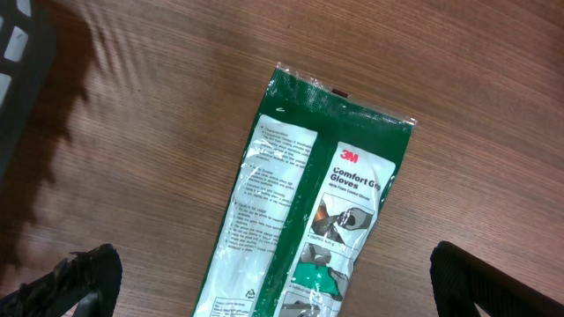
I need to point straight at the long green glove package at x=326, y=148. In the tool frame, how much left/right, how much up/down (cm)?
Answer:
right by 3.9 / down by 2.9
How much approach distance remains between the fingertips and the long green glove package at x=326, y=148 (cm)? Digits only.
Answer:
15.6
